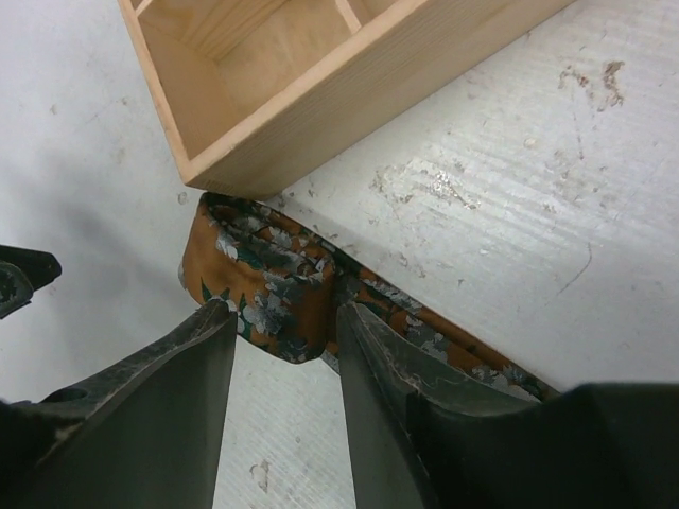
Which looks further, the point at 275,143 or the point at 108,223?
the point at 108,223

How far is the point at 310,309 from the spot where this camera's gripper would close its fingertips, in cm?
1.9

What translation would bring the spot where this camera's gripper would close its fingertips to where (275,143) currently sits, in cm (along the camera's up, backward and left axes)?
(5.9, -1.9, 0.6)

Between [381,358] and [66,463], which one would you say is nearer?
[66,463]

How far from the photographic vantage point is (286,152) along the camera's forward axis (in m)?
0.178

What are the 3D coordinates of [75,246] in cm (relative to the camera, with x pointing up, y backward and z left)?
(0.5, -27.5, 16.6)

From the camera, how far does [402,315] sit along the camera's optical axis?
17.7 cm

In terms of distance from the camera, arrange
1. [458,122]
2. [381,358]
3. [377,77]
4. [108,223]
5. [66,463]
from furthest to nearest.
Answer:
[108,223]
[458,122]
[377,77]
[381,358]
[66,463]

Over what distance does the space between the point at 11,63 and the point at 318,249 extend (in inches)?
11.75

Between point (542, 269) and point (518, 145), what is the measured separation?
45 millimetres

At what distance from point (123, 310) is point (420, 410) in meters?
0.235

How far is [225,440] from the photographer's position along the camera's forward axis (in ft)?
0.724

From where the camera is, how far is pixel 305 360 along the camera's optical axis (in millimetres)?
168

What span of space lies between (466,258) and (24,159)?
30.4cm

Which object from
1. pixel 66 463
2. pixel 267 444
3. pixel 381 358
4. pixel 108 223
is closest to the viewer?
pixel 66 463

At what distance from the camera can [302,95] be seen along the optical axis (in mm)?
147

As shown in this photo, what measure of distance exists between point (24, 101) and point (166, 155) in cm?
15.3

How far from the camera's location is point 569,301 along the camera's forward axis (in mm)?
162

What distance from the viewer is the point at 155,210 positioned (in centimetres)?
24.6

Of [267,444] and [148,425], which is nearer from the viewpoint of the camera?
[148,425]

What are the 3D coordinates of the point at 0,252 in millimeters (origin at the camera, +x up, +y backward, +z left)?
(1, -206, 163)

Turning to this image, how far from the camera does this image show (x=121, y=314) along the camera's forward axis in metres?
0.255

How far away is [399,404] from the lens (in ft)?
0.230

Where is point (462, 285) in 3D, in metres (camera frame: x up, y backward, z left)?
(-0.012, -0.177, -0.045)

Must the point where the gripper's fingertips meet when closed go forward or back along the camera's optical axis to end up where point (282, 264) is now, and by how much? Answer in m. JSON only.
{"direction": "forward", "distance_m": 0.018}

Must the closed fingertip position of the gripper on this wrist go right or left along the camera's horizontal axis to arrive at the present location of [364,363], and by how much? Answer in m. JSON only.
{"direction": "right", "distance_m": 0.023}
